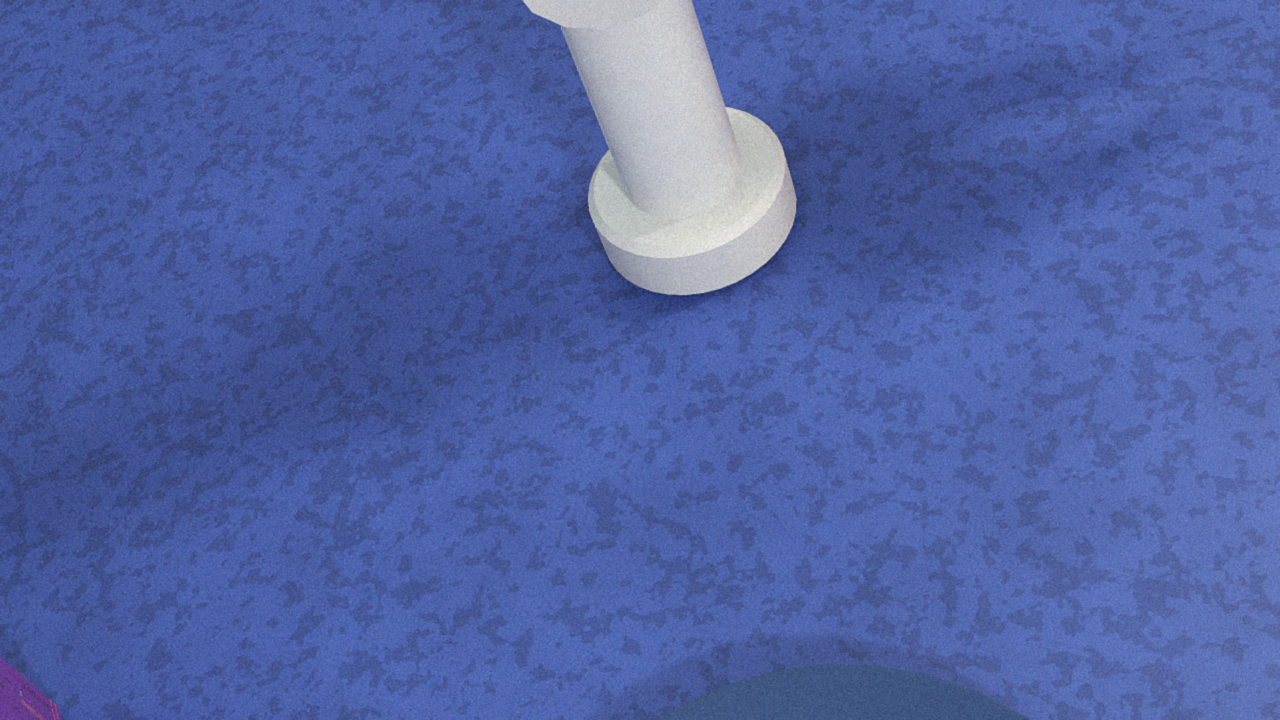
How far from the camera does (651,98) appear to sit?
751 millimetres

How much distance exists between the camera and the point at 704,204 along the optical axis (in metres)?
0.805

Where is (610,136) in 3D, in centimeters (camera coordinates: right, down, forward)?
(-1.3, -9.9, 78.2)

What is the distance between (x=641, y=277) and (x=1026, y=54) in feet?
0.726

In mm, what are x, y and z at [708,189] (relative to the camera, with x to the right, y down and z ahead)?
(31, -77, 800)

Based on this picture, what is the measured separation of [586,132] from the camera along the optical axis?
91.1 cm

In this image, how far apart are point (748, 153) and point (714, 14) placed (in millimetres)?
147

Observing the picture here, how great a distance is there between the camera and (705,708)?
0.671m

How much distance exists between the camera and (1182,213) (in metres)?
0.780

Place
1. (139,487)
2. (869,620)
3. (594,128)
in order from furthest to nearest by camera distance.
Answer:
(594,128) > (139,487) > (869,620)

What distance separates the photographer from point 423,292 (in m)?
0.873

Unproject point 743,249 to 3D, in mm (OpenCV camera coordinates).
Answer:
(47, -50, 806)

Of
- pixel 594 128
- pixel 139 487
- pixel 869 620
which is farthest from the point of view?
pixel 594 128

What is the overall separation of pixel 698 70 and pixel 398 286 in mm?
209

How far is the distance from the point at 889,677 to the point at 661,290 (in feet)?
0.786

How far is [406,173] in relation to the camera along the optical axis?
3.047 feet

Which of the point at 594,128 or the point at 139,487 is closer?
the point at 139,487

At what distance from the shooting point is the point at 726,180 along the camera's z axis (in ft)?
2.641

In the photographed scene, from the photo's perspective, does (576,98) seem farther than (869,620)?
Yes

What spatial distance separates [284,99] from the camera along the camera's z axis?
992mm

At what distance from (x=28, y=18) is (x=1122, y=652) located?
785 millimetres

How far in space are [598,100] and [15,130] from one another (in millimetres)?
446
